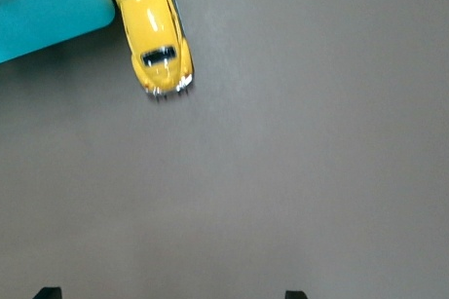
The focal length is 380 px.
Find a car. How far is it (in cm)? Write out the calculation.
Pixel: (153, 25)
Opposite edges: (126, 34), (179, 20)
Apparent size = √((179 - 126)² + (34 - 20)²) = 55 px
True size ≈ 4.3 cm
Distance = focal length · true size / apparent size = 380 · 4.3 / 55 = 29.7 cm
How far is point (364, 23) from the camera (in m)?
0.304
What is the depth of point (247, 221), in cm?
30.7
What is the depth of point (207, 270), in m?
0.308
